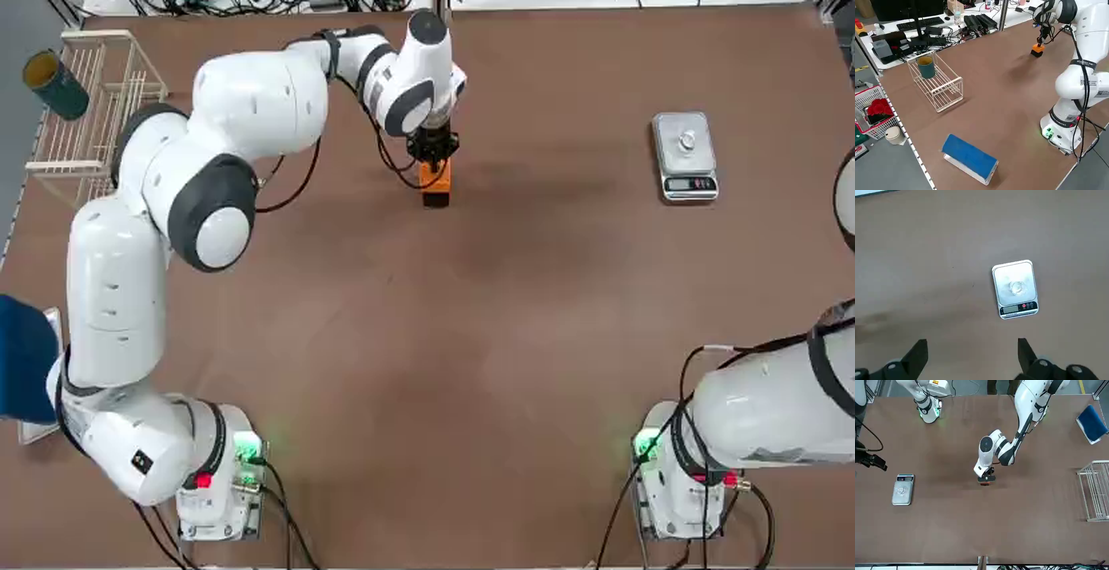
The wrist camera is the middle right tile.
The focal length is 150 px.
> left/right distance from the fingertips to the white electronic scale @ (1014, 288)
Right 122 mm.
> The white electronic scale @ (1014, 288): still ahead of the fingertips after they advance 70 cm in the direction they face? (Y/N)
N.
